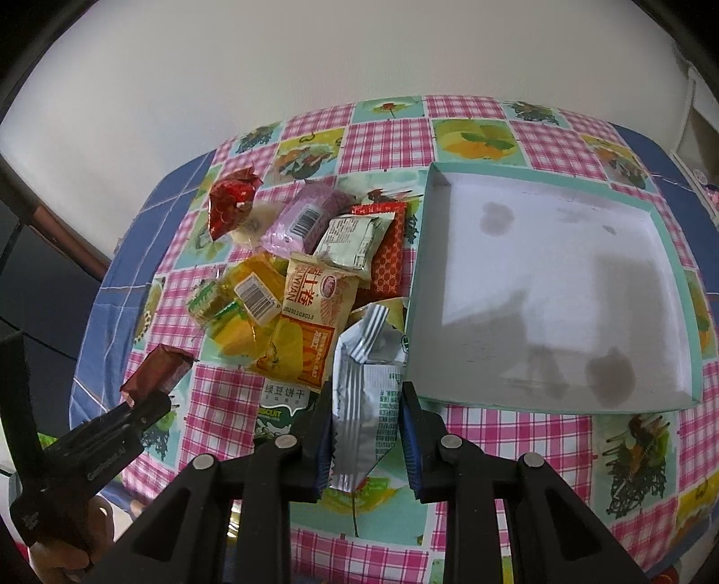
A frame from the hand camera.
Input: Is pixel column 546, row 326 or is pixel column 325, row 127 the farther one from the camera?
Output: pixel column 325, row 127
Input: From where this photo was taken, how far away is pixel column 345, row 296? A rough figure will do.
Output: approximately 19 cm
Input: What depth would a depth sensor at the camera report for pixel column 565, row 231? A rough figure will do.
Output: approximately 21 cm
